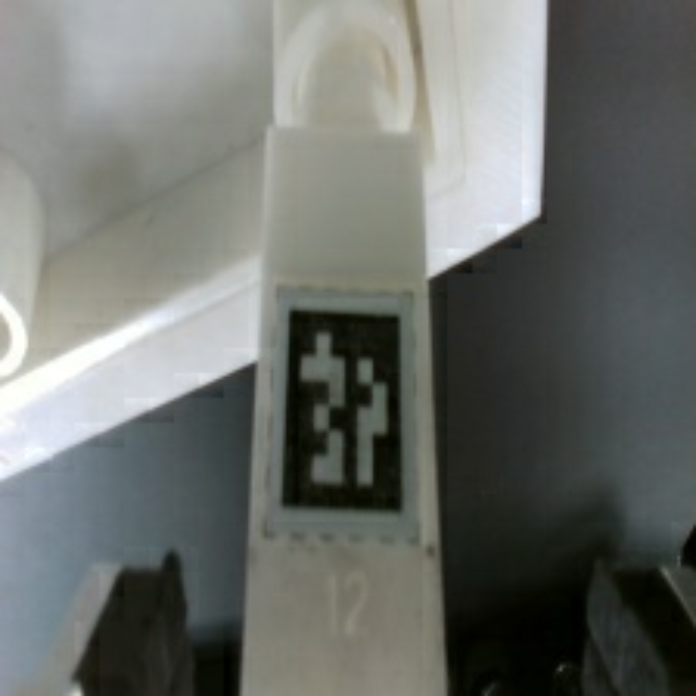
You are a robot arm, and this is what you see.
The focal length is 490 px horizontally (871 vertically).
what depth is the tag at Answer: 89 mm.
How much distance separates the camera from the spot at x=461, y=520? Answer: It's 337 mm away.
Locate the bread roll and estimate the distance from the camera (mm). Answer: I can't tell, because I don't see any bread roll.
